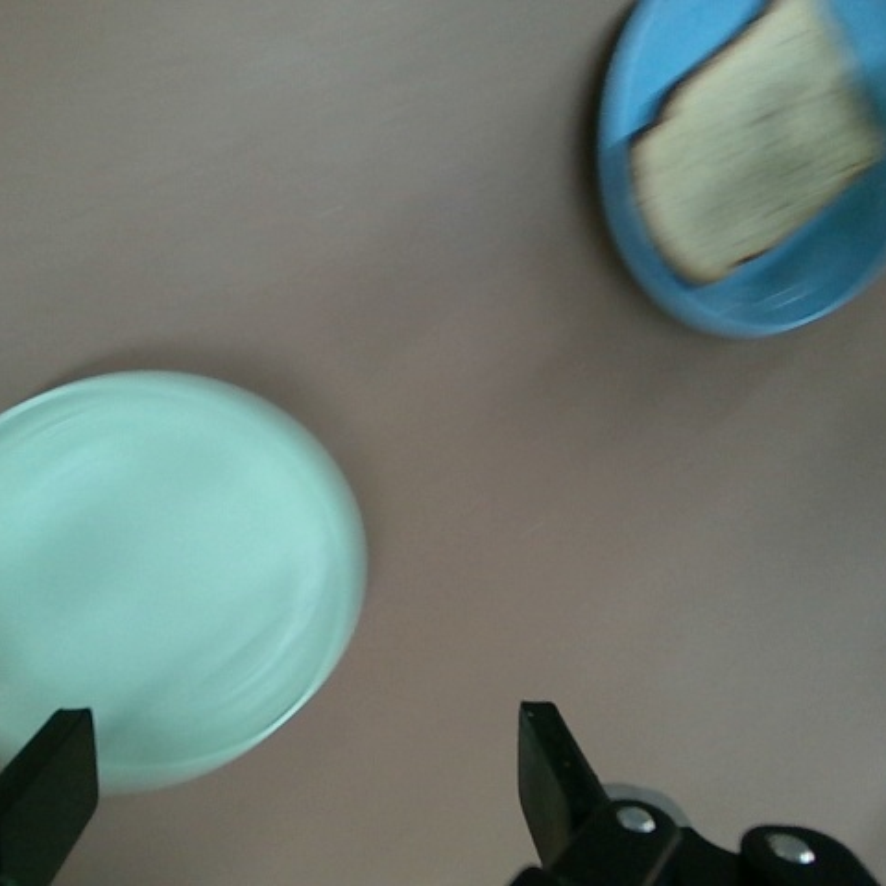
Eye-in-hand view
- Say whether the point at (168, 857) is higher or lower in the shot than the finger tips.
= lower
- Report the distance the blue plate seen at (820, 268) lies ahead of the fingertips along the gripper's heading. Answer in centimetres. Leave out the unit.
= 23.4
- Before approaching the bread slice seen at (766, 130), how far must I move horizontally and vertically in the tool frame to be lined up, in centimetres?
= 21.6 right, 20.5 up
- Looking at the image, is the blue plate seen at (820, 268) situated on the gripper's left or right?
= right
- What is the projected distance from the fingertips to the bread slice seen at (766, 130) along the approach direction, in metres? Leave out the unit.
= 0.210
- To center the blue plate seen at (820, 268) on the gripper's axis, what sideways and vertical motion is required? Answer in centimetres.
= 26.2 right, 14.1 up
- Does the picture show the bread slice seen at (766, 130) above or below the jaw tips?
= above
